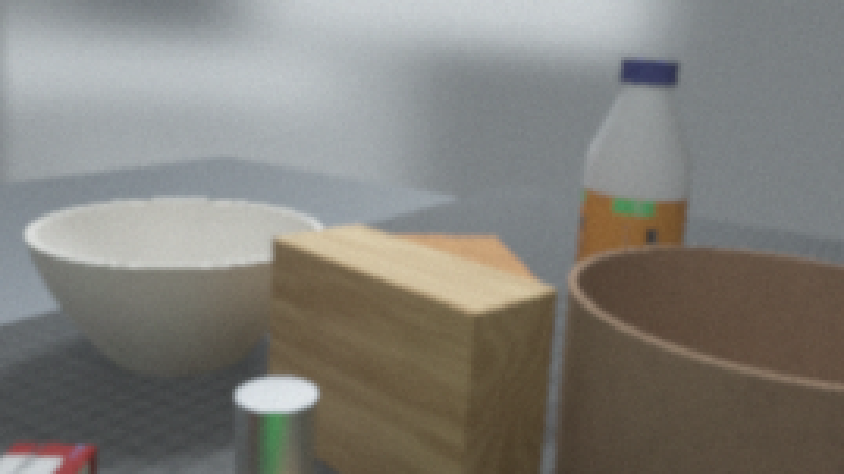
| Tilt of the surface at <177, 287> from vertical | 16 degrees |
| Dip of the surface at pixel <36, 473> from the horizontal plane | 0 degrees |
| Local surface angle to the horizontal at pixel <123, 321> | 61 degrees |
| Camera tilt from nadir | 76 degrees |
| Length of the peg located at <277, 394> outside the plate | 4cm |
